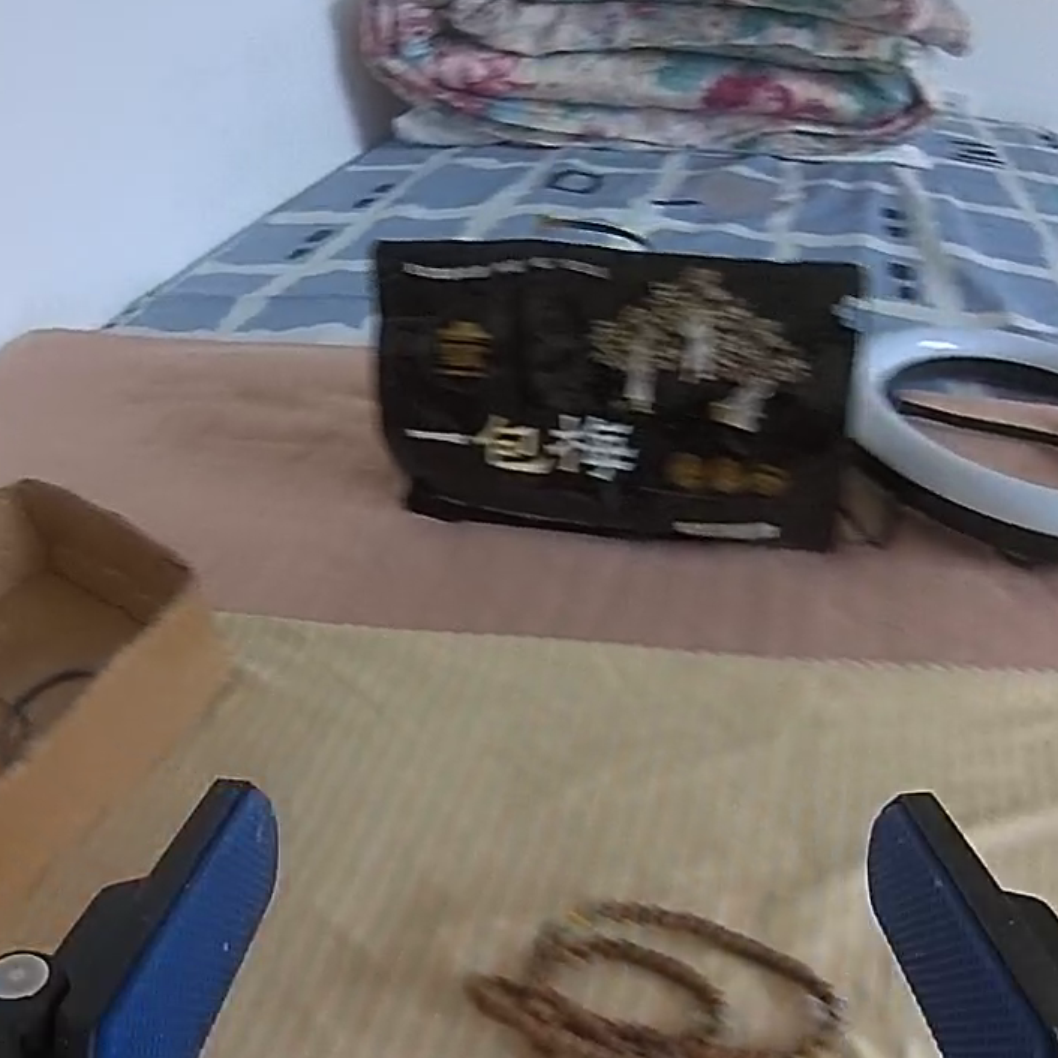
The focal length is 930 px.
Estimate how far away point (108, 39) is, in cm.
69.1
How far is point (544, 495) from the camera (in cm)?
46.2
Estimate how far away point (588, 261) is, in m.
0.404
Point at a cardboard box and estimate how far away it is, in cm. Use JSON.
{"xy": [35, 580], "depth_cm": 44.2}
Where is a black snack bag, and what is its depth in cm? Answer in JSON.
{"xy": [559, 385], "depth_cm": 43.5}
